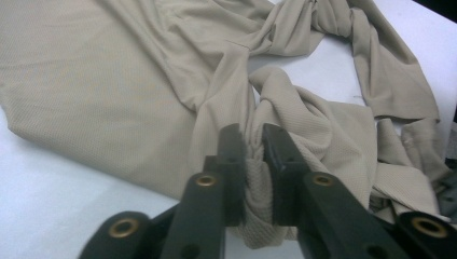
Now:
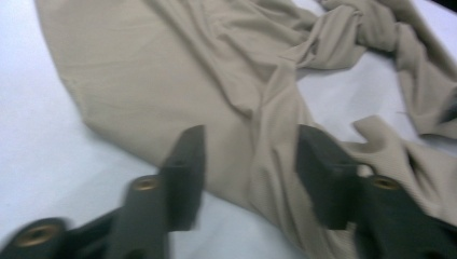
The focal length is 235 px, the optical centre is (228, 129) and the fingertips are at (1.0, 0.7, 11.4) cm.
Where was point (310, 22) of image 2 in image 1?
[266, 10]
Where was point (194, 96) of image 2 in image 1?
[142, 93]
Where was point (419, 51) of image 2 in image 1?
[372, 35]
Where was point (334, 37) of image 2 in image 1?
[290, 23]
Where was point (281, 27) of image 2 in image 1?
[236, 16]
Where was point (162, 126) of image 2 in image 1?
[105, 128]
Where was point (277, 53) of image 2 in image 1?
[231, 40]
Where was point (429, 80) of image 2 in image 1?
[382, 63]
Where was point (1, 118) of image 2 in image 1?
out of view
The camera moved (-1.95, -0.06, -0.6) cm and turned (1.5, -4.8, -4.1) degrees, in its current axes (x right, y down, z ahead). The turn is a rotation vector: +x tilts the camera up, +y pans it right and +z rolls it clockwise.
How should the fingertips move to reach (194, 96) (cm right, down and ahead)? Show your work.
In image 1: (142, 93)
Lens distortion: small
Without the rotation = (142, 93) rotated by (-1.5, 4.8, 4.1) degrees = (166, 95)
Disparity in x = 166 - 194 = -28 px
Pixels from centre = 166 - 228 = -62 px
Depth = (focal length × move right - pixels from centre × move ahead) / disparity = (235 × (-1.95) - (-62) × (-0.6)) / (-28) = (-458.25 - 37.2) / (-28) = -495.45 / (-28) = 17.7 cm
Right of the camera = (x - centre x) × depth / focal length = (194 - 228) × 17.7 / 235 = -2.6 cm
Down from the camera = (y - centre y) × depth / focal length = (96 - 129) × 17.7 / 235 = -2.5 cm
From the fingertips = (right, down, depth) - fingertips = (-2.6, -2.5, 17.7) - (1.0, 0.7, 11.4) = (-3.6, -3.2, 6.3) cm
Between the fingers? no
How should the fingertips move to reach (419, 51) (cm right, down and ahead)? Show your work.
In image 1: (372, 35)
Lens distortion: small, but the parallax is too slight for a reliable depth
Depth by eye ≈ 25.8 cm
Right of the camera ≈ 21.3 cm
Down from the camera ≈ -8.7 cm
From the fingertips = (right, down, depth) - fingertips = (21.3, -8.7, 25.8) - (1.0, 0.7, 11.4) = (20.3, -9.4, 14.4) cm
Between the fingers? no
